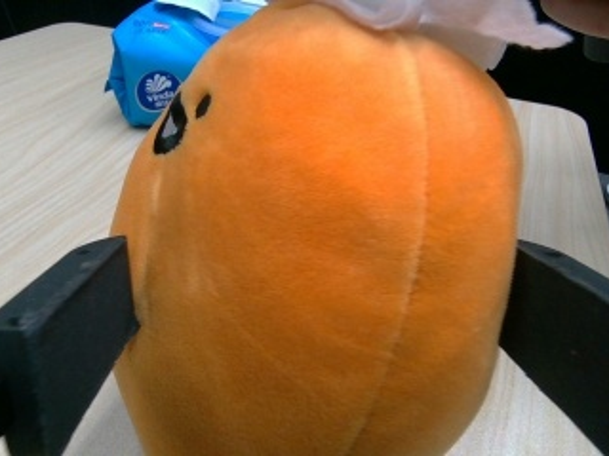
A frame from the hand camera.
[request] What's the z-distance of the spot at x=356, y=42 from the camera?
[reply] 2.6 in
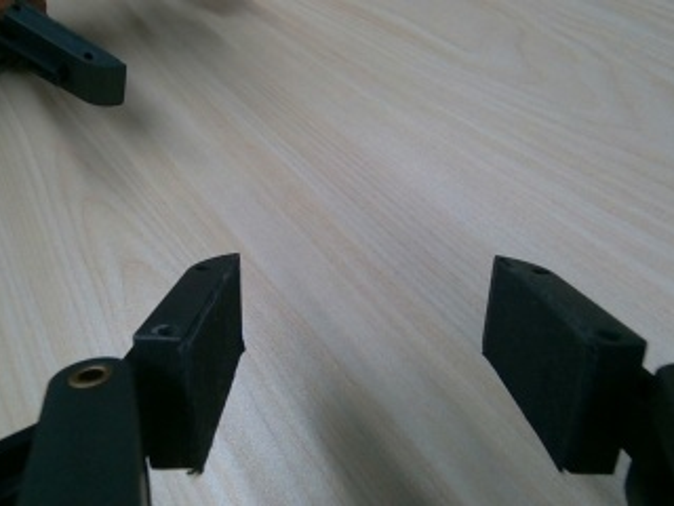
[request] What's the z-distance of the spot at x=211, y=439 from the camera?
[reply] 3.0 in
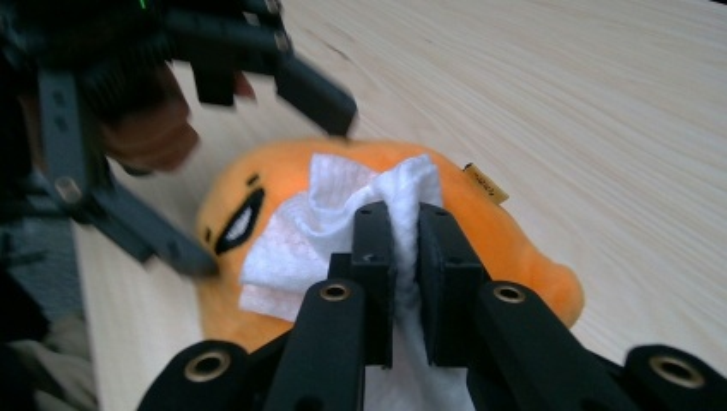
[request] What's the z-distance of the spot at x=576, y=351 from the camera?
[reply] 2.1 in
